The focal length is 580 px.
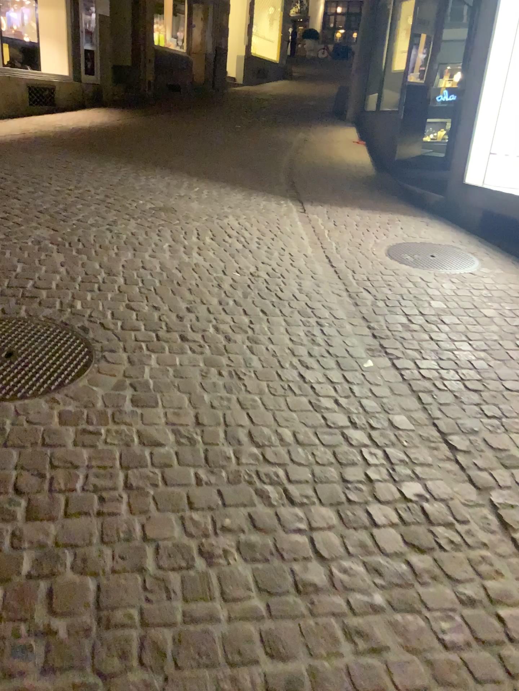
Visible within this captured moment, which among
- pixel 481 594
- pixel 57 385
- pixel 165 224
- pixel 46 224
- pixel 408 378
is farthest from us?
pixel 165 224

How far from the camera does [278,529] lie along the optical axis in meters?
1.78

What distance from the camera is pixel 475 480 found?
2156 mm

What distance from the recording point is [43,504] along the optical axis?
1.70 meters

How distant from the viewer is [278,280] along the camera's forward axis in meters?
3.68

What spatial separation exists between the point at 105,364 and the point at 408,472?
1.31 meters

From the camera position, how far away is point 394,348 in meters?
3.03

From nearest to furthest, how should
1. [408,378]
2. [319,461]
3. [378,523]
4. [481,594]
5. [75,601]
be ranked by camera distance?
[75,601] < [481,594] < [378,523] < [319,461] < [408,378]

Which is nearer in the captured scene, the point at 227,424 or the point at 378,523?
the point at 378,523

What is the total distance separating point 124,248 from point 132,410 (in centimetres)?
176

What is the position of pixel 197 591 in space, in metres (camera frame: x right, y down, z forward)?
(-0.16, 0.67, 1.52)

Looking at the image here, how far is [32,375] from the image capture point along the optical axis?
2.29 meters

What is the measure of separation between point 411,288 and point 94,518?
2.74 m

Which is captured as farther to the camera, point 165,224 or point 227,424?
point 165,224

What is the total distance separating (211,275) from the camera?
3551 mm

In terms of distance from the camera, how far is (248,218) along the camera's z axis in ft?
15.6

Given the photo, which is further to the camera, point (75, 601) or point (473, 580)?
point (473, 580)

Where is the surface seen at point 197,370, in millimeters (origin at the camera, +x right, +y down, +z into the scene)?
(-270, 141, 2543)

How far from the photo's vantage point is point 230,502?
185 centimetres

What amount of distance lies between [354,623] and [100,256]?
2634 mm

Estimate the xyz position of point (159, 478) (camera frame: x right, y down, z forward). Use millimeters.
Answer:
(-324, 459, 1885)

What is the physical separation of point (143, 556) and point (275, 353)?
138cm

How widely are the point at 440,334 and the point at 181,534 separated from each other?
206cm
